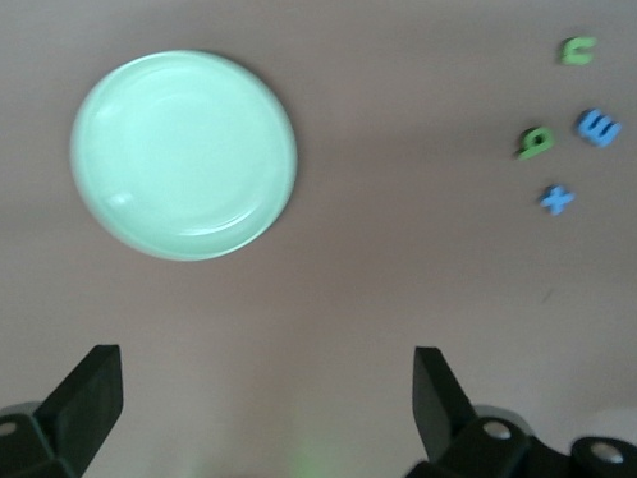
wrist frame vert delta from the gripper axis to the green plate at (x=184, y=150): 3 inches up
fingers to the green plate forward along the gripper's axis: 13 inches
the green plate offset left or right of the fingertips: 4 inches to the left
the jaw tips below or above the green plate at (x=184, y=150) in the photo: below
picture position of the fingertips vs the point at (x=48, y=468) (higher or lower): higher
